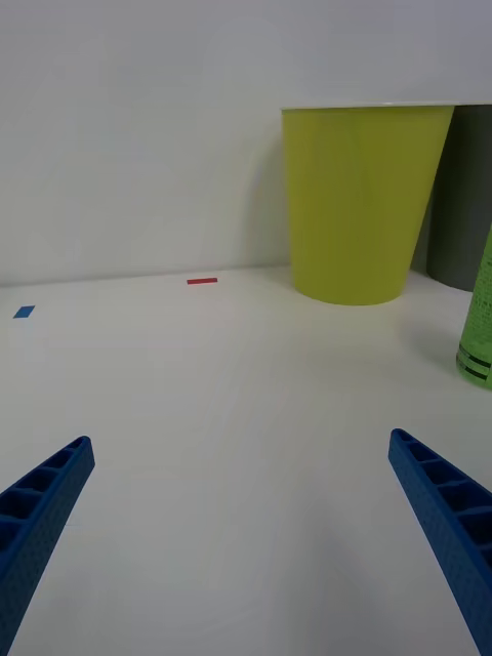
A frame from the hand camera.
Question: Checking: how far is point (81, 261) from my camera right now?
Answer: 614 mm

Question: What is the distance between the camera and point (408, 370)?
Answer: 386 mm

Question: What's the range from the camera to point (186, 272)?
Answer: 647 mm

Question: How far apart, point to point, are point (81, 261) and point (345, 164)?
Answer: 409 mm

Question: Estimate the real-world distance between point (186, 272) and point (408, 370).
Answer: 385 mm

